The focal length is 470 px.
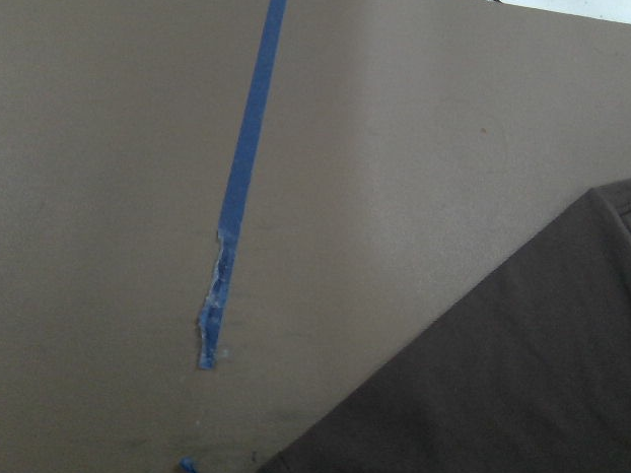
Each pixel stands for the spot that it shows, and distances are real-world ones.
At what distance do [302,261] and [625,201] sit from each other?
16.8 cm

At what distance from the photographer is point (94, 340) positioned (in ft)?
0.58

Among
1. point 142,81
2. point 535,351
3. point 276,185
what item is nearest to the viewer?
point 535,351

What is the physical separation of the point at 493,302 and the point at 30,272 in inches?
7.53

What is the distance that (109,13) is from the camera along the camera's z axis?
0.877ft

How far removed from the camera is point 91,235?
0.20 m

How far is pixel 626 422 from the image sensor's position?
0.600 feet

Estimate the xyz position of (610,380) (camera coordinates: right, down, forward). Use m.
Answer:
(0.120, 0.058, 0.191)

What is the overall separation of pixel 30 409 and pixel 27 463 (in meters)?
0.02

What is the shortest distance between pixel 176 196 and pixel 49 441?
10.6cm

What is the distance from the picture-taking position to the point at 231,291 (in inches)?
7.61

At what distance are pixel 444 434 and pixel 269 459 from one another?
0.07 m

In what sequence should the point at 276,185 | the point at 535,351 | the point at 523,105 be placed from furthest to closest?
the point at 523,105
the point at 276,185
the point at 535,351

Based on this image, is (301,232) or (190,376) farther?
(301,232)

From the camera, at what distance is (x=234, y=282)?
0.20m

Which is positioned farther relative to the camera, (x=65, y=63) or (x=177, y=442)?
(x=65, y=63)

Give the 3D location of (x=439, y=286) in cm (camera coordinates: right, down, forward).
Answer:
(5.4, 2.2, 20.4)

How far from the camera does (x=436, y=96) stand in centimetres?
26.1

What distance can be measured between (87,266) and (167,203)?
4.2 cm

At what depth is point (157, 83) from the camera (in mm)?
245

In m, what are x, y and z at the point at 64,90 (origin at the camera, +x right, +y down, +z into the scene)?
(-0.126, -0.073, 0.237)

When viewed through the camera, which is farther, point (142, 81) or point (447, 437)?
point (142, 81)

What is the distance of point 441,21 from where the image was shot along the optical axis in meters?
0.29
